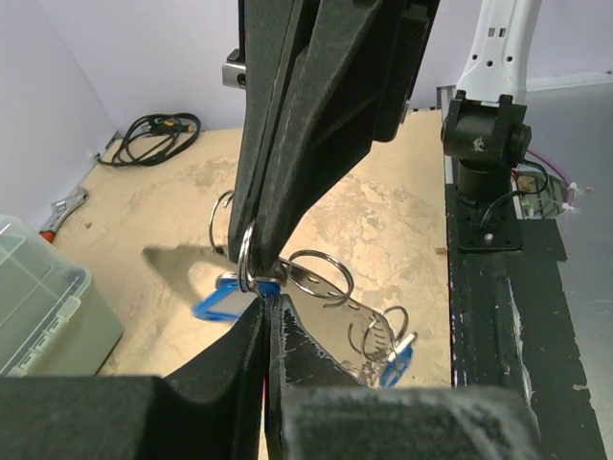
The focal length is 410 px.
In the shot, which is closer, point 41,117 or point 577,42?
point 577,42

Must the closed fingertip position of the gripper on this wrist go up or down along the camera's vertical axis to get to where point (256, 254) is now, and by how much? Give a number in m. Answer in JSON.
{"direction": "up", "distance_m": 0.018}

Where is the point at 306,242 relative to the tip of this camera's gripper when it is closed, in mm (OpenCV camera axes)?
(11, -8, 425)

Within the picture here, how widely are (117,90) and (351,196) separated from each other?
0.624 meters

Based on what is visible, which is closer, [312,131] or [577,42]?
[312,131]

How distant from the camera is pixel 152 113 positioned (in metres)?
0.932

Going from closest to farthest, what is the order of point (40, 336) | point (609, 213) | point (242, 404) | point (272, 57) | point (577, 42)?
1. point (242, 404)
2. point (272, 57)
3. point (40, 336)
4. point (609, 213)
5. point (577, 42)

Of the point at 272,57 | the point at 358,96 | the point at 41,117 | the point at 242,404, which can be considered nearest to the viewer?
the point at 242,404

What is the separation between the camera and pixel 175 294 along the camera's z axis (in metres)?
0.556

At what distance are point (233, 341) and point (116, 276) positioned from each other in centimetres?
57.5

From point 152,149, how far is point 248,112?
0.771 m

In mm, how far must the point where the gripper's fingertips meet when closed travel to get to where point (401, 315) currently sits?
344

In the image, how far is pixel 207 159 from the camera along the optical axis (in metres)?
0.783

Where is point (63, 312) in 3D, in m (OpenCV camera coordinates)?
(-0.253, 0.086, 0.417)

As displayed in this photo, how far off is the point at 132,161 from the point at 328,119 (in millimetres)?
793

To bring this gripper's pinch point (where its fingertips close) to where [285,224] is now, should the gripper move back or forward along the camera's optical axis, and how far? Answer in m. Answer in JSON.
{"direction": "back", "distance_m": 0.027}

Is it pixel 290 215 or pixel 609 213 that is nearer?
pixel 290 215

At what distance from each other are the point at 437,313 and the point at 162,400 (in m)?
0.452

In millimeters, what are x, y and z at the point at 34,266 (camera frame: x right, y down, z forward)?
(-272, 37, 401)

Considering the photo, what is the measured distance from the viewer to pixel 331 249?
0.555 meters

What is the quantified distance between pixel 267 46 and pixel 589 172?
57.1 cm

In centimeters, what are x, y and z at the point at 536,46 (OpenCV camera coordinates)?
(37.4, -29.8, 67.6)

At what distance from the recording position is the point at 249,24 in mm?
116

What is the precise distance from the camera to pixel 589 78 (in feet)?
2.238

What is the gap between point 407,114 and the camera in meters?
0.742

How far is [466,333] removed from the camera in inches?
16.92

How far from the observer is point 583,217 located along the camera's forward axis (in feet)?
1.622
